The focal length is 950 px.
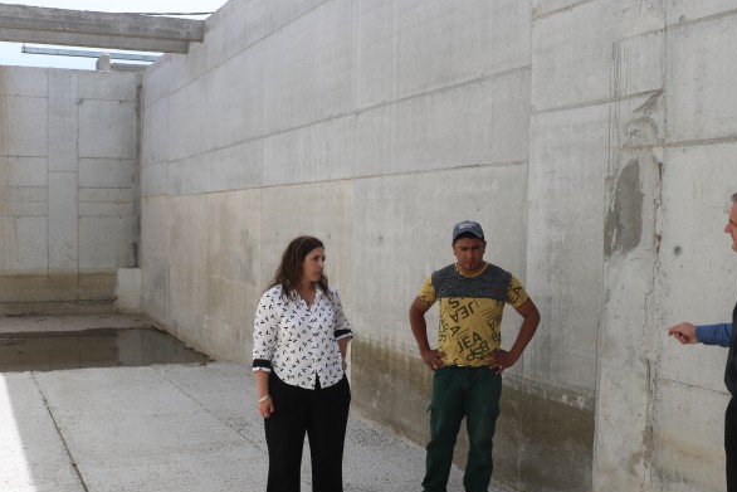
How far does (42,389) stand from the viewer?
29.1 ft

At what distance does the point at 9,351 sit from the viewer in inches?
491

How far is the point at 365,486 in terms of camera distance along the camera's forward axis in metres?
5.70

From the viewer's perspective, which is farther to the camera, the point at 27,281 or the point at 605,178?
the point at 27,281

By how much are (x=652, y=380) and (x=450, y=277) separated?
1.18m

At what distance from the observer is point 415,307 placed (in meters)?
5.23

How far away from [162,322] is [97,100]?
456 centimetres

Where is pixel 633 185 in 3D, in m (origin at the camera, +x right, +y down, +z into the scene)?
(1.27, -0.29, 4.56)

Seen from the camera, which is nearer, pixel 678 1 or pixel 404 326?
pixel 678 1

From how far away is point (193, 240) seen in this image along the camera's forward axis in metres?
13.1

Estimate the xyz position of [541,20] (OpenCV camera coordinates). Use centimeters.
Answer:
(96, -125, 532)

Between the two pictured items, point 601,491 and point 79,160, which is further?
point 79,160

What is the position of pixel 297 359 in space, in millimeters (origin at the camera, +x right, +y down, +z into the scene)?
(-350, 558, 4671)

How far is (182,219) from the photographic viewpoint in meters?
13.7

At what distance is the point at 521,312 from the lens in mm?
4989

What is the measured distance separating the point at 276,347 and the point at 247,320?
5909mm

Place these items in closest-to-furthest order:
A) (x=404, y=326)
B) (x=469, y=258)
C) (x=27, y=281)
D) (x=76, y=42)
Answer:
(x=469, y=258), (x=404, y=326), (x=76, y=42), (x=27, y=281)

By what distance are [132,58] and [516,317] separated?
24.5 metres

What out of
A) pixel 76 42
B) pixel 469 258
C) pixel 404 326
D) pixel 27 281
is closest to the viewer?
pixel 469 258

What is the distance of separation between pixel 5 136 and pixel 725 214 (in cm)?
1480

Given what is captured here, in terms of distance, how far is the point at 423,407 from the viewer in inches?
259

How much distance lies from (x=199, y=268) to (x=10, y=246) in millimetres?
5537

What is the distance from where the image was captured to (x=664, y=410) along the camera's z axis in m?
4.35
